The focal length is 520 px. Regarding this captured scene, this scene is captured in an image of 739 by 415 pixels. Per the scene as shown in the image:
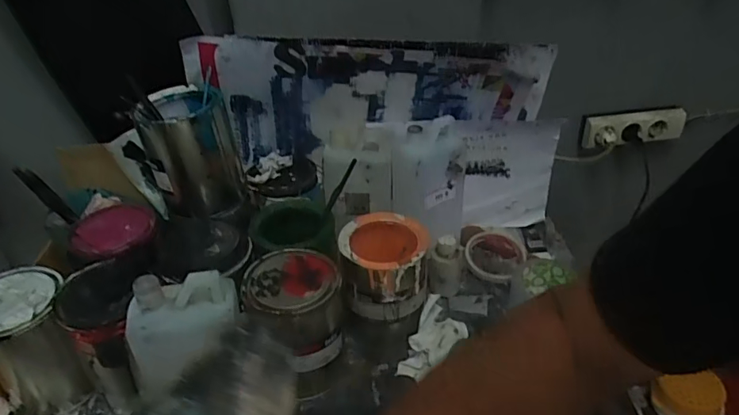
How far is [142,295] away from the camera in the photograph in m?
0.461

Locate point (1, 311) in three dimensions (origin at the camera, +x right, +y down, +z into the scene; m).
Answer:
(-0.385, 0.109, 0.539)

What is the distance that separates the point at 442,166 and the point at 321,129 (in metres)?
0.189

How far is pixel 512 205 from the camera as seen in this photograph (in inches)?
33.77

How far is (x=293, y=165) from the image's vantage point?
0.759 meters

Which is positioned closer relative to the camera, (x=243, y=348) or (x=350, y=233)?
(x=243, y=348)

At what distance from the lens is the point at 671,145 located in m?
0.999

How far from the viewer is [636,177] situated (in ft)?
2.945

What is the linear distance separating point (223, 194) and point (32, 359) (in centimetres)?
28.6

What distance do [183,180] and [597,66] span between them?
2.093ft

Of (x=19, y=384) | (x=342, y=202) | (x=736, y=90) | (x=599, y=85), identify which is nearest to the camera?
(x=19, y=384)

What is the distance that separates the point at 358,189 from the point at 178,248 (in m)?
0.256

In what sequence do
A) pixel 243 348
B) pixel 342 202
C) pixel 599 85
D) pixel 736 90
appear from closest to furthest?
pixel 243 348, pixel 342 202, pixel 599 85, pixel 736 90

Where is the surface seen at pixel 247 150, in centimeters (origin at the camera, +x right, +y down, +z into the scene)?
(-18.7, -8.7, 79.4)

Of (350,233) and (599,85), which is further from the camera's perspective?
(599,85)

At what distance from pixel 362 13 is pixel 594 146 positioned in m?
0.550

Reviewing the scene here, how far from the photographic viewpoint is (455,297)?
736mm

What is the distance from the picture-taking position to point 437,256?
28.20 inches

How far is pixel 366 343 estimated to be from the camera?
0.683 m

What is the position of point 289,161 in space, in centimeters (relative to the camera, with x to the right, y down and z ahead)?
(-12.0, -6.9, 76.8)

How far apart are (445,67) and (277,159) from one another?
0.897 feet

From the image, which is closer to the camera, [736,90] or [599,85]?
[599,85]

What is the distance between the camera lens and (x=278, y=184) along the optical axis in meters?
0.733
